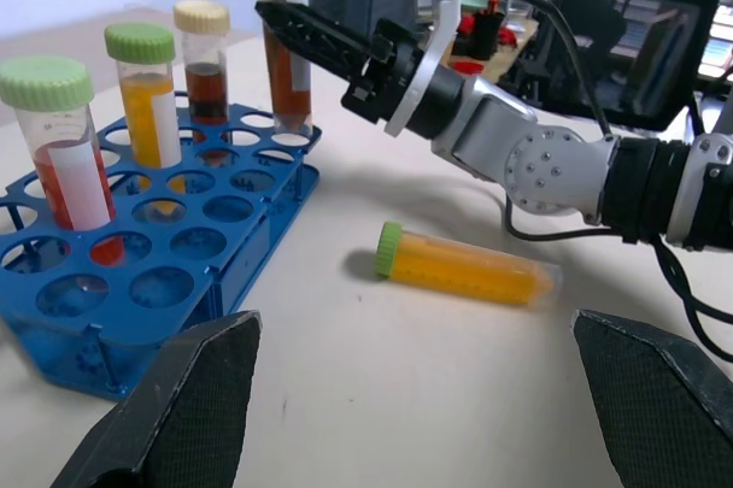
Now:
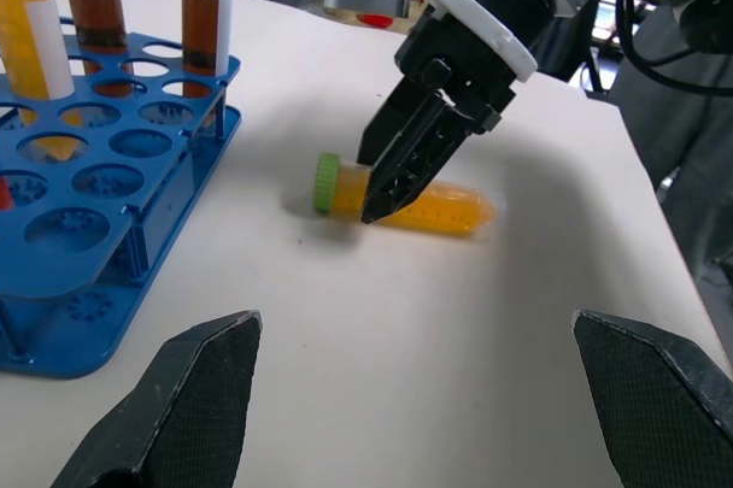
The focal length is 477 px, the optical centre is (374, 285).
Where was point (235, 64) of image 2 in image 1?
[317, 133]
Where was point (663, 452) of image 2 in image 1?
on the gripper
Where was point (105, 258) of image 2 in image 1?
[187, 314]
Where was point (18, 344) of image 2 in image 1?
[114, 377]
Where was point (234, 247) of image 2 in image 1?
[299, 302]
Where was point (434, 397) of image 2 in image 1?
[465, 466]
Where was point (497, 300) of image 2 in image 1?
[542, 373]
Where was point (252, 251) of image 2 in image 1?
[315, 307]
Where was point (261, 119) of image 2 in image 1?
[338, 179]
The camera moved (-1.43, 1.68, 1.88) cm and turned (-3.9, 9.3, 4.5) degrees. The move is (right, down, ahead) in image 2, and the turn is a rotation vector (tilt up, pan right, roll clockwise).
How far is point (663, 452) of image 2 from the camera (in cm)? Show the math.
Match in image 1: it moves with the camera, so can't triangulate
Depth ~ 7.0 cm
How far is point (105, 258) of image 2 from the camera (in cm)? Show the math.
Match in image 1: (187, 314)
Lens distortion: small
Corrected for the turn = (187, 314) rotated by (3.9, -9.3, -4.5) degrees = (93, 301)
Disparity in y = 301 - 258 = 43 px
Pixels from centre = 301 - 285 = 16 px
Depth = (focal length * move down - pixels from centre * move ahead) / disparity = (477 * 1.68 - 16 * 1.88) / 43 = (801.36 - 30.08) / 43 = 771.28 / 43 = 17.9 cm
